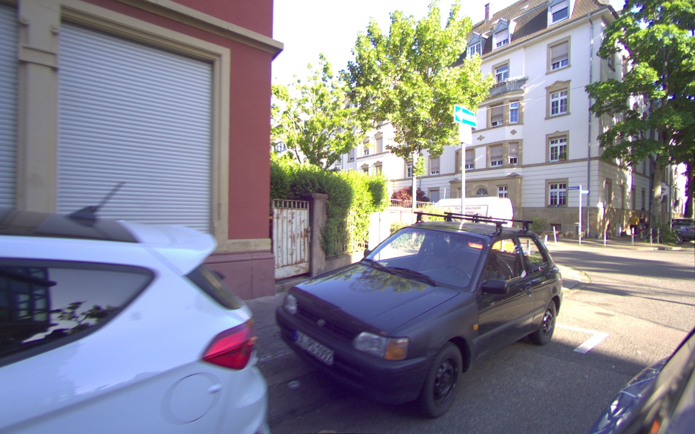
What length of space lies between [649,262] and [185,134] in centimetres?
1334

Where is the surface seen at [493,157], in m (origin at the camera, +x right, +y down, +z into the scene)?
(12.21, -4.36, 29.18)

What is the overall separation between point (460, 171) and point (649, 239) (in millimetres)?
14067

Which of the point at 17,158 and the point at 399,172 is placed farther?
the point at 399,172

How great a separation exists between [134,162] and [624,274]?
11127mm

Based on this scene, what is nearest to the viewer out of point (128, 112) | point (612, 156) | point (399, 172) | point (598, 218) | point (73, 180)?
point (73, 180)

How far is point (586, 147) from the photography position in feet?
77.8

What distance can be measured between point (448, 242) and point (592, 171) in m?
24.4

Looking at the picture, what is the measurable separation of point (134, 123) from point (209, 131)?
985 mm

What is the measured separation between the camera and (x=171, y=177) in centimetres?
509

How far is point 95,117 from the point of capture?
14.7 ft

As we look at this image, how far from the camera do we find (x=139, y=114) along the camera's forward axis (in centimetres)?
485

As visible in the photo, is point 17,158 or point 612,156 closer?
point 17,158

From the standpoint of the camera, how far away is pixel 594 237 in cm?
2221

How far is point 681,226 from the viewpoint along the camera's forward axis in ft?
76.4

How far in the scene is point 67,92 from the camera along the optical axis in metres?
4.31

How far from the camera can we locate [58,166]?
4.17 metres

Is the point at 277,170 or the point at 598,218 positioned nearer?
the point at 277,170

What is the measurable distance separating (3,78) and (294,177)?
4.35 metres

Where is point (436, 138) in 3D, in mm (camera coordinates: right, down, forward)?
(3680, -2816, 14071)

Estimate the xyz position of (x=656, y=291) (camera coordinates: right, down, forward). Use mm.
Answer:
(6312, 1518, 7235)

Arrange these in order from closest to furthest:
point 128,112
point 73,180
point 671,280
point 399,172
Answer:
point 73,180
point 128,112
point 671,280
point 399,172

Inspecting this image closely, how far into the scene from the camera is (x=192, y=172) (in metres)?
5.26
